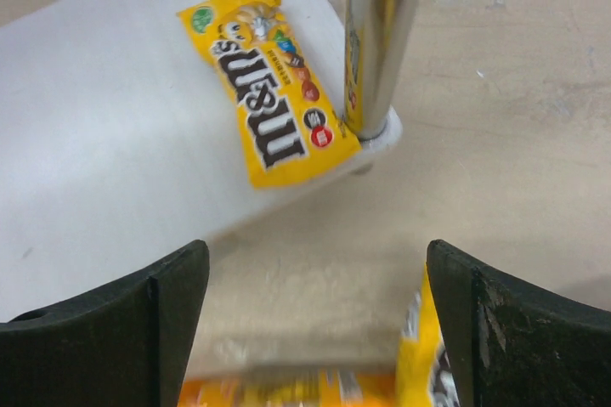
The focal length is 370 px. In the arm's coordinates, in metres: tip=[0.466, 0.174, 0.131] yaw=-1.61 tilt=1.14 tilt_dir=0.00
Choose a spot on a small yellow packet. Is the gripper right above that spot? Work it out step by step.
Small yellow packet: pixel (324, 388)
Going straight down, the gripper lands at: (331, 272)
Gap right in the image ≈ -0.002 m
Gap up in the image ≈ -0.069 m
Image right, in the arm's axes = (cos(yaw), sin(yaw)) = (cos(-1.61), sin(-1.61)) = (-0.039, -0.999)
Image up, in the arm's axes = (-sin(yaw), cos(yaw)) = (0.999, -0.039)
Move = gap right × image right + gap up × image up = -0.002 × (-0.039, -0.999) + (-0.069) × (0.999, -0.039) = (-0.069, 0.005) m
New position = tip + move = (0.466, 0.174) + (-0.069, 0.005) = (0.397, 0.179) m
Length of the move = √((-0.069)² + 0.005²) = 0.069 m
Lined up (within 0.02 m)? 0.069 ≥ 0.02, so no
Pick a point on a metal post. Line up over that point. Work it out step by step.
Metal post: pixel (379, 19)
Going straight down, the gripper lands at: (331, 272)
Gap right in the image ≈ 0.024 m
Gap up in the image ≈ 0.074 m
Image right, in the arm's axes = (cos(yaw), sin(yaw)) = (cos(-1.61), sin(-1.61)) = (-0.039, -0.999)
Image up, in the arm's axes = (-sin(yaw), cos(yaw)) = (0.999, -0.039)
Move = gap right × image right + gap up × image up = 0.024 × (-0.039, -0.999) + 0.074 × (0.999, -0.039) = (0.073, -0.027) m
New position = tip + move = (0.466, 0.174) + (0.073, -0.027) = (0.539, 0.147) m
Length of the move = √(0.073² + (-0.027)²) = 0.078 m
Lined up before moving (within 0.02 m)? 0.078 ≥ 0.02, so no
